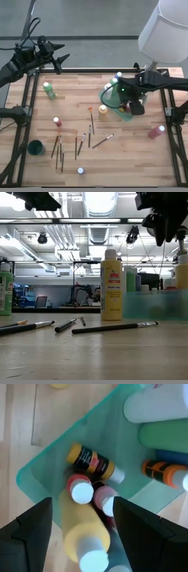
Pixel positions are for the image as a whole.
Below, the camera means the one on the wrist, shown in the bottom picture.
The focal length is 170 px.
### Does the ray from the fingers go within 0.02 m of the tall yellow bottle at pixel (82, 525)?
no

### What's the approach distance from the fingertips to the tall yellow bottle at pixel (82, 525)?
0.048 m

